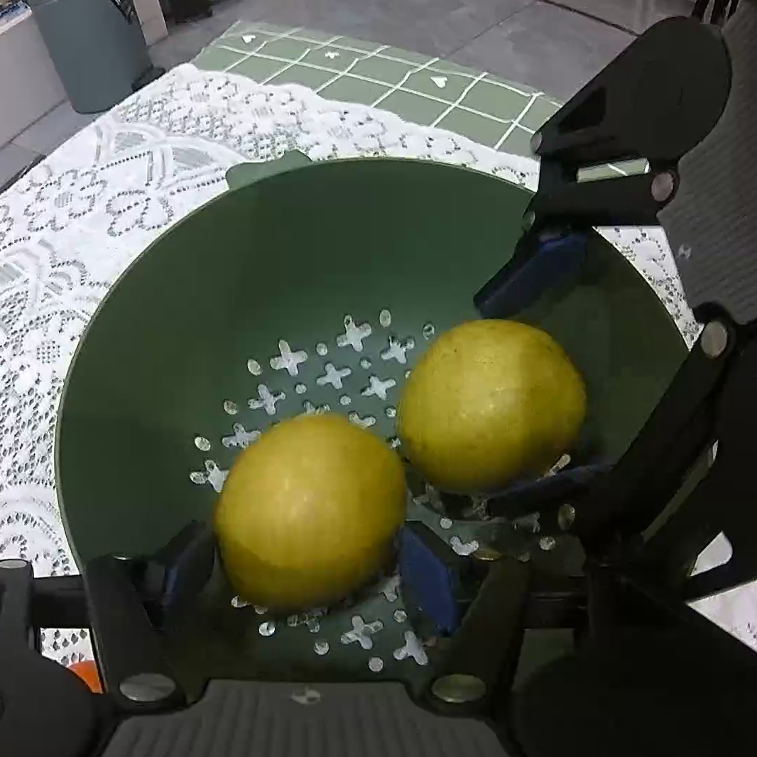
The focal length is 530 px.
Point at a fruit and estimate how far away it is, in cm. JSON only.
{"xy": [312, 502], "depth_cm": 13.6}
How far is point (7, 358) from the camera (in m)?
0.250
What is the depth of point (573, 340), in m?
0.177
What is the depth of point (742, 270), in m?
0.072
